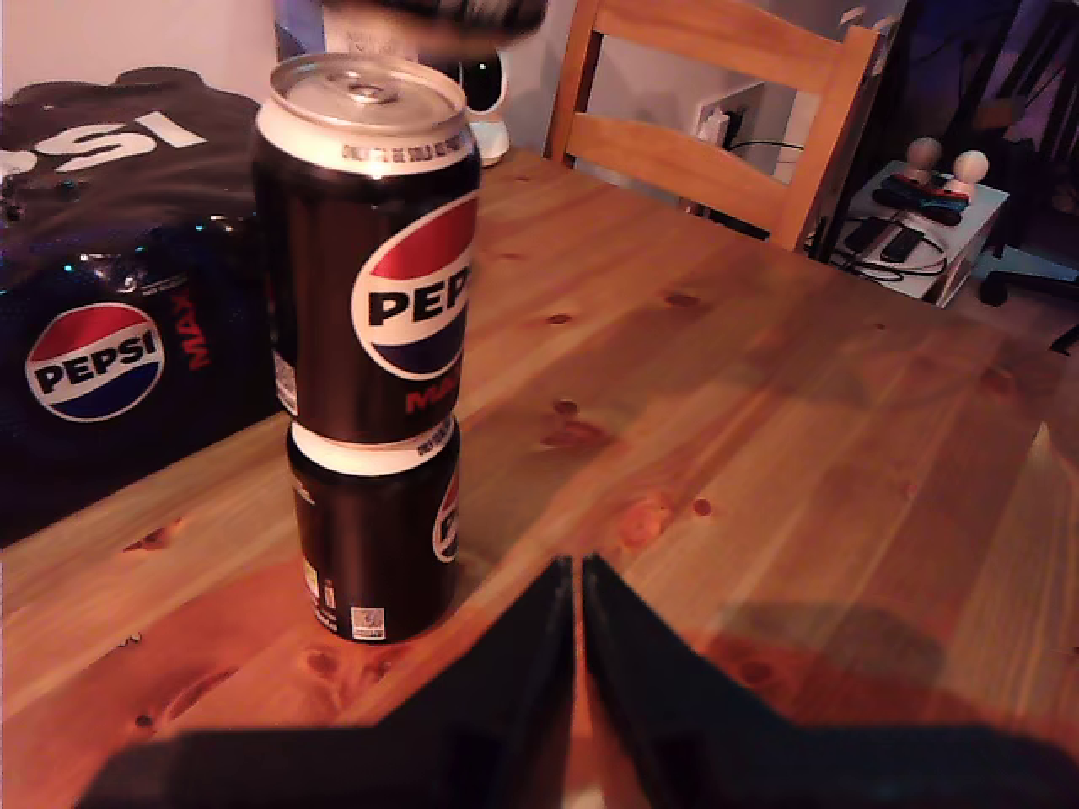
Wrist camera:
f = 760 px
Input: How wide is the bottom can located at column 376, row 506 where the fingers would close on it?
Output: I'd put it at 60 mm.
